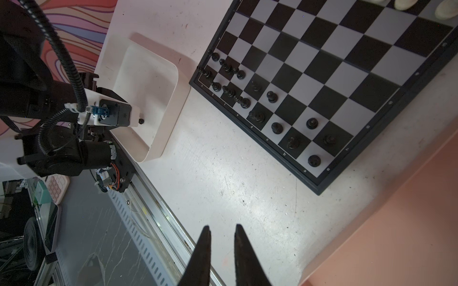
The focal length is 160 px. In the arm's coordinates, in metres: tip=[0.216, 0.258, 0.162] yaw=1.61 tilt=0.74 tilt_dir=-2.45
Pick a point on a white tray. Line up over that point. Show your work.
White tray: at (139, 74)
Spot straight below the gripper: (271, 190)
Gap right in the picture ≈ -0.297 m
Gap up in the picture ≈ 0.231 m
Picture right, in the arm's axes = (cos(yaw), sin(yaw)) = (cos(1.61), sin(1.61)) = (-0.039, 0.999)
Picture up, in the arm's axes = (-sin(yaw), cos(yaw)) = (-0.999, -0.039)
Move = gap right × picture right + gap up × picture up = -0.297 × (-0.039, 0.999) + 0.231 × (-0.999, -0.039) = (-0.219, -0.306) m
Target = tip + move = (0.216, 0.258) + (-0.219, -0.306) = (-0.003, -0.048) m
Distance to move = √((-0.219)² + (-0.306)²) = 0.376 m
Lined up to begin with (within 0.02 m)? 0.376 ≥ 0.02, so no
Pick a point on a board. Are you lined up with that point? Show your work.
Board: at (346, 58)
Spot straight below the gripper: (271, 190)
Gap right in the picture ≈ 0.090 m
Gap up in the picture ≈ 0.142 m
Picture right, in the arm's axes = (cos(yaw), sin(yaw)) = (cos(1.61), sin(1.61)) = (-0.039, 0.999)
Picture up, in the arm's axes = (-sin(yaw), cos(yaw)) = (-0.999, -0.039)
Move = gap right × picture right + gap up × picture up = 0.090 × (-0.039, 0.999) + 0.142 × (-0.999, -0.039) = (-0.145, 0.084) m
Target = tip + move = (0.216, 0.258) + (-0.145, 0.084) = (0.071, 0.342) m
Distance to move = √((-0.145)² + 0.084²) = 0.168 m
Lined up (within 0.02 m)? 0.168 ≥ 0.02, so no
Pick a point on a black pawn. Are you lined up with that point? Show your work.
Black pawn: at (314, 159)
Spot straight below the gripper: (271, 190)
Gap right in the picture ≈ 0.054 m
Gap up in the picture ≈ 0.040 m
Picture right, in the arm's axes = (cos(yaw), sin(yaw)) = (cos(1.61), sin(1.61)) = (-0.039, 0.999)
Picture up, in the arm's axes = (-sin(yaw), cos(yaw)) = (-0.999, -0.039)
Move = gap right × picture right + gap up × picture up = 0.054 × (-0.039, 0.999) + 0.040 × (-0.999, -0.039) = (-0.042, 0.052) m
Target = tip + move = (0.216, 0.258) + (-0.042, 0.052) = (0.174, 0.310) m
Distance to move = √((-0.042)² + 0.052²) = 0.067 m
Lined up (within 0.02 m)? 0.067 ≥ 0.02, so no
